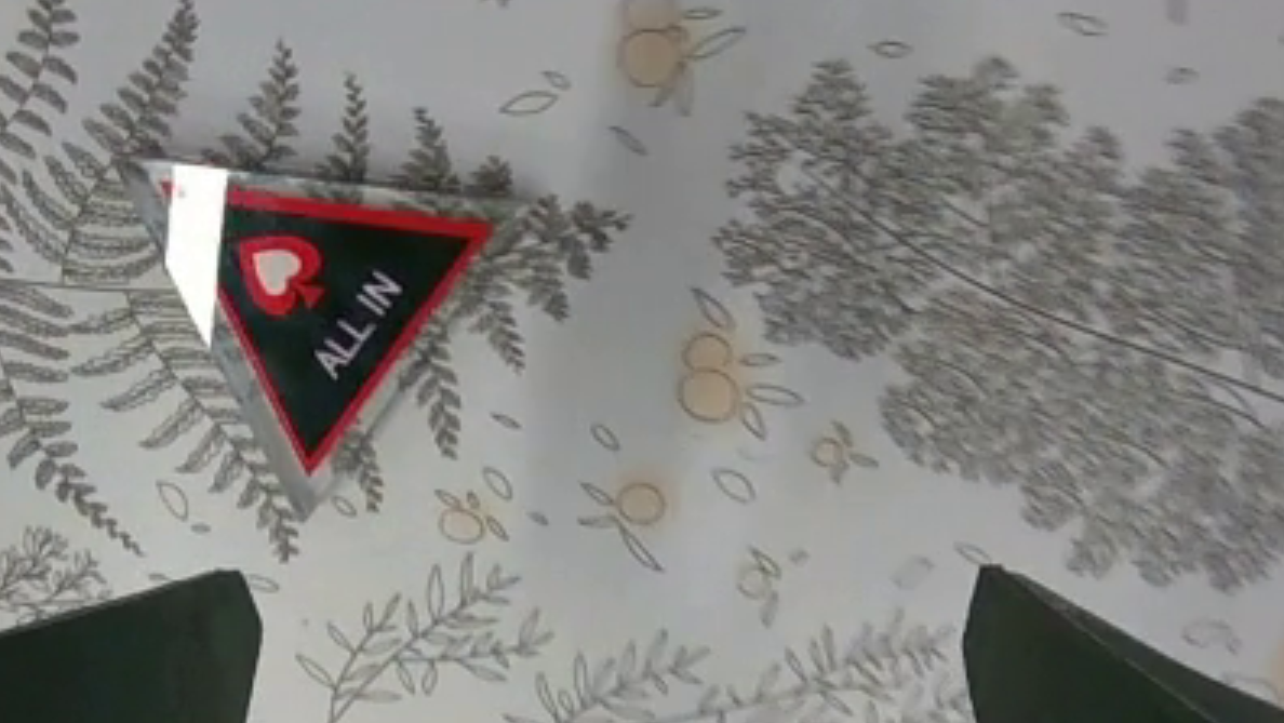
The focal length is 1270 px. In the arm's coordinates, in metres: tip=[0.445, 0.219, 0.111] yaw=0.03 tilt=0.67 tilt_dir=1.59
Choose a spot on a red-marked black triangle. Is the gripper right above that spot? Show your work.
Red-marked black triangle: pixel (329, 286)
Spot straight below the gripper: (603, 448)
Gap right in the image ≈ -0.047 m
Gap up in the image ≈ 0.030 m
Image right, in the arm's axes = (cos(yaw), sin(yaw)) = (cos(0.03), sin(0.03)) = (1.000, 0.030)
Image up, in the arm's axes = (-sin(yaw), cos(yaw)) = (-0.030, 1.000)
Move = gap right × image right + gap up × image up = -0.047 × (1.000, 0.030) + 0.030 × (-0.030, 1.000) = (-0.048, 0.029) m
Goal = tip + move = (0.445, 0.219) + (-0.048, 0.029) = (0.397, 0.248) m
Distance to move = √((-0.048)² + 0.029²) = 0.056 m
Lined up (within 0.02 m)? 0.056 ≥ 0.02, so no
